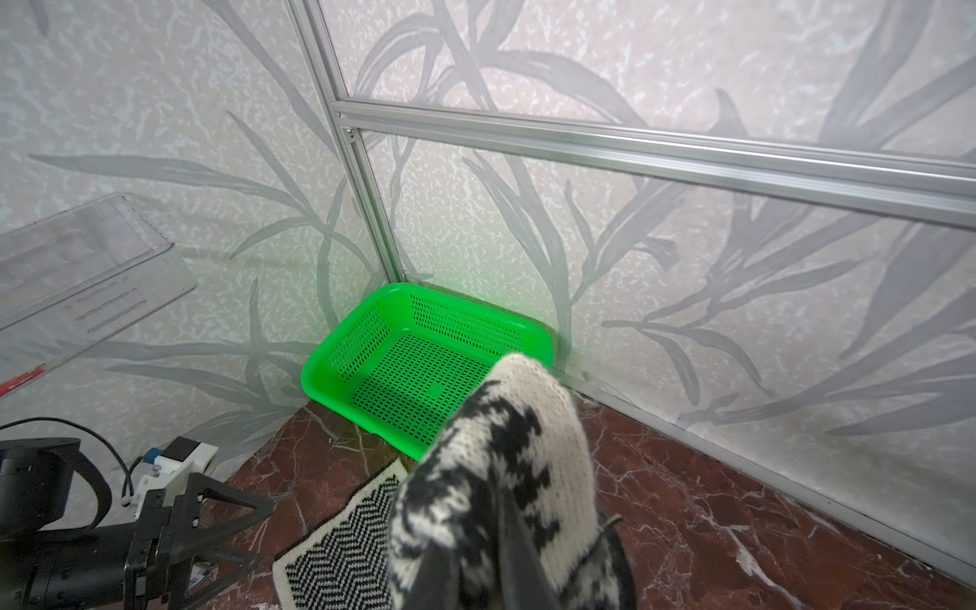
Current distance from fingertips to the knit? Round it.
1 inch

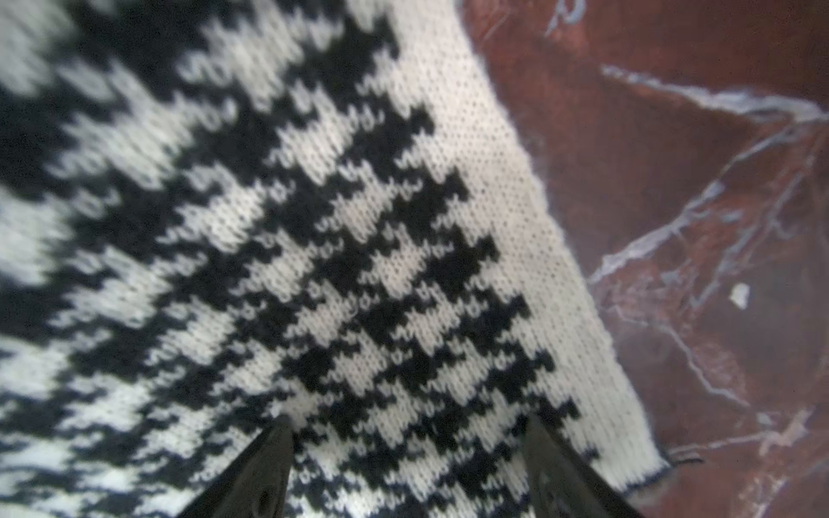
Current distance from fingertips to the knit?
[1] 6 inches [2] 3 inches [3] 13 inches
[2] 3 inches

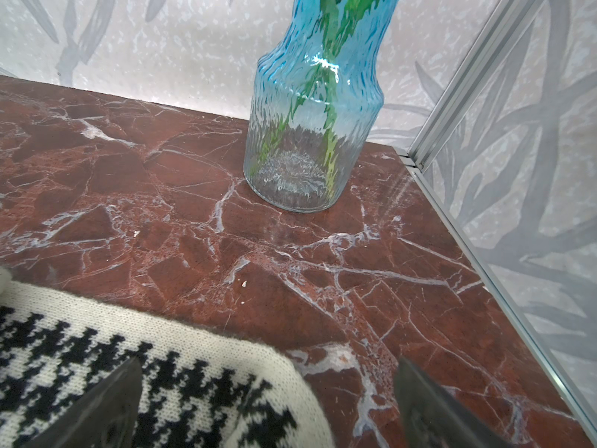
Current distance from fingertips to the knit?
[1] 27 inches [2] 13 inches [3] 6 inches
[3] 6 inches

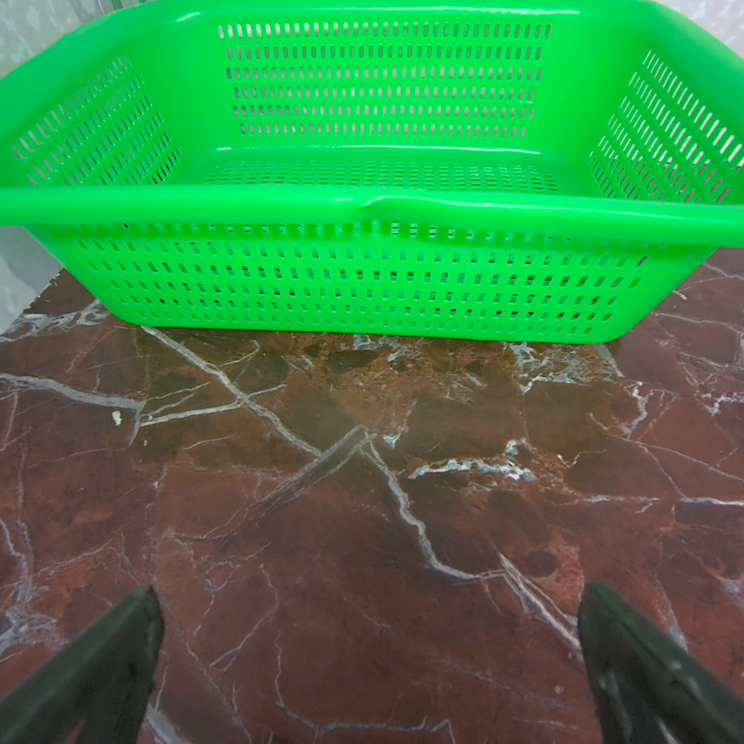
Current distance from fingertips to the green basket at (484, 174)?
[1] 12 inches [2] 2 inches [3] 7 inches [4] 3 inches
[1] 12 inches

